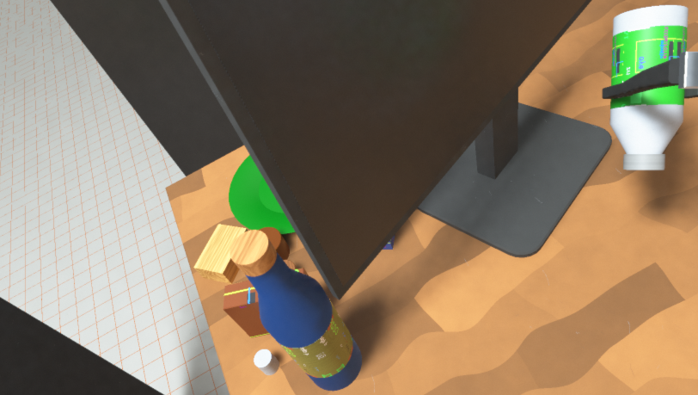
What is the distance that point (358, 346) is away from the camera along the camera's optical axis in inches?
21.07

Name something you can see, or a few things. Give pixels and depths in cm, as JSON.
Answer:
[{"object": "monitor", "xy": [394, 112], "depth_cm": 37.7}, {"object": "block", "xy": [218, 255], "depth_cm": 63.0}, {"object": "bottle", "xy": [652, 108], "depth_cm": 38.9}]

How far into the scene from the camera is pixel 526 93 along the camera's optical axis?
2.326ft

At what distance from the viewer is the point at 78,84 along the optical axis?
2486 millimetres

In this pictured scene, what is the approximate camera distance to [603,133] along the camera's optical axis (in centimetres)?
61.7

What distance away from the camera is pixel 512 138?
1.988 ft

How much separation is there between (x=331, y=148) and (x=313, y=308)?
0.476 feet

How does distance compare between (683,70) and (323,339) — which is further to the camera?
(323,339)

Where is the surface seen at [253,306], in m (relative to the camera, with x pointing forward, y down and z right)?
(0.520, 0.116, -0.101)

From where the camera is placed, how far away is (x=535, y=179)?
1.970 feet

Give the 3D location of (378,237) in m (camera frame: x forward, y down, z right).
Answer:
(0.434, 0.036, 0.026)

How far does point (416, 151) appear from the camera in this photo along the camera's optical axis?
1.392 feet

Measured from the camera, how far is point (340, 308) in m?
0.569

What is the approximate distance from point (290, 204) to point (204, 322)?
1.191 metres

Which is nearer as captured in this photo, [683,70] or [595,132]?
[683,70]

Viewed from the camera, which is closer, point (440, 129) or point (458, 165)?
point (440, 129)

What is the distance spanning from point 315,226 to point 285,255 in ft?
0.916

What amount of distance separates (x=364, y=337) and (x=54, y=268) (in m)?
1.559
